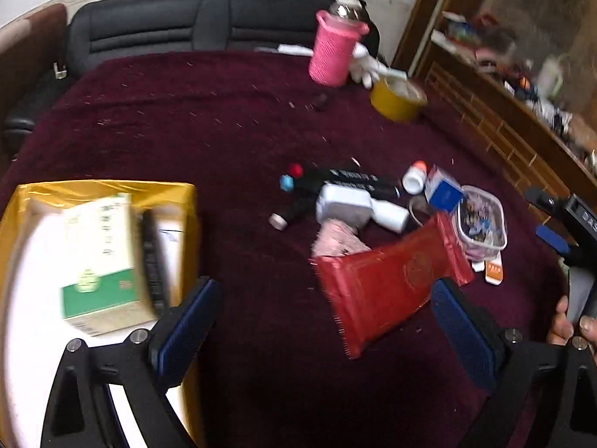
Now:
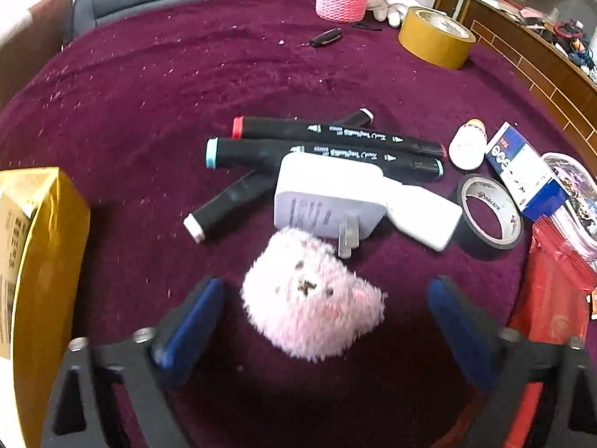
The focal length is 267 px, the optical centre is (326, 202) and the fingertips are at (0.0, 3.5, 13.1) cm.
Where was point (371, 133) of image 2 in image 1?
[360, 174]
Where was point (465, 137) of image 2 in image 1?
[412, 174]
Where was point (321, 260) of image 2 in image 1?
[348, 235]
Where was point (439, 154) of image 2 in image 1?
[397, 185]
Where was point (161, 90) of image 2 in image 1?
[218, 137]
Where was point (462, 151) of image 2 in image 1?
[410, 183]
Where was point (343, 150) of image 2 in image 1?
[348, 183]
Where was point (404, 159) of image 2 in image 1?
[378, 188]
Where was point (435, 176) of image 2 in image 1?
[395, 197]
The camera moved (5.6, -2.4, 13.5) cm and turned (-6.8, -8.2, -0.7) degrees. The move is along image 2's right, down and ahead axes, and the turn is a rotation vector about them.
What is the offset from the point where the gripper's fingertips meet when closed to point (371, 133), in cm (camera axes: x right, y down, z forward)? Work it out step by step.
Same point in image 1: (360, 174)
Lens distortion: small
Corrected for the turn = (360, 174) rotated by (6.8, 8.2, 0.7) degrees = (402, 141)
Shift in x = 402 − 371 = 31 px
Pixels from centre = 402 − 326 = 76 px
Depth = (focal length × move right − pixels from centre × move ahead) ÷ shift = (267 × 5.6 − 76 × 13.5) ÷ 31 = (1495.2 − 1026) ÷ 31 = 469.2 ÷ 31 = 15.1 cm
Right of the camera = (x − centre x) × depth ÷ focal length = (371 − 326) × 15.1 ÷ 267 = 2.5 cm
Down from the camera = (y − centre y) × depth ÷ focal length = (133 − 202) × 15.1 ÷ 267 = -3.9 cm
Offset = (right, down, depth) − fingertips = (2.5, -3.9, 15.1) − (0.0, 3.5, 13.1) = (2.5, -7.4, 2.0) cm
Would the fingertips close on that exact spot? no
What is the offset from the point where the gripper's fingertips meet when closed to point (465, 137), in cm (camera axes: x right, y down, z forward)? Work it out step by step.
Same point in image 1: (412, 174)
Lens distortion: too large to triangulate
Depth ≈ 17.8 cm
Right of the camera ≈ 10.5 cm
Down from the camera ≈ -4.9 cm
Offset = (right, down, depth) − fingertips = (10.5, -4.9, 17.8) − (0.0, 3.5, 13.1) = (10.5, -8.4, 4.7) cm
Would the fingertips close on that exact spot? no
